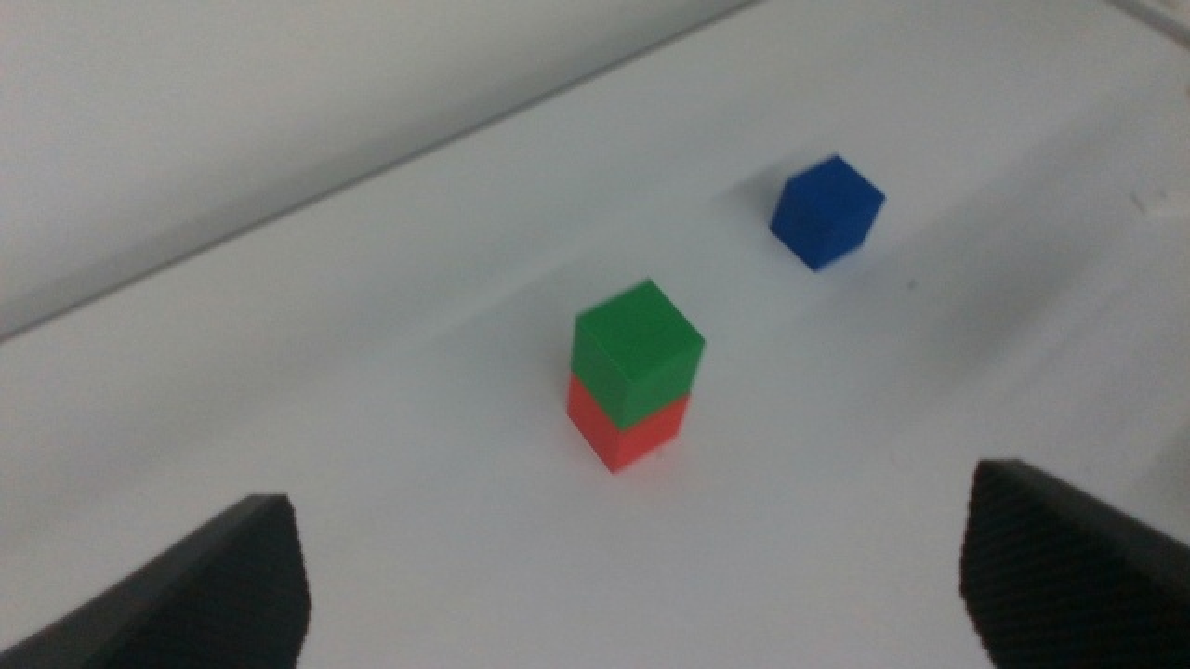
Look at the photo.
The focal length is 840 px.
true width of the blue cube at pixel 828,207 (millimeters):
69
the green cube at pixel 638,342 width estimate (millimeters):
66
farther from viewpoint the green cube at pixel 638,342 vs the blue cube at pixel 828,207:
blue cube
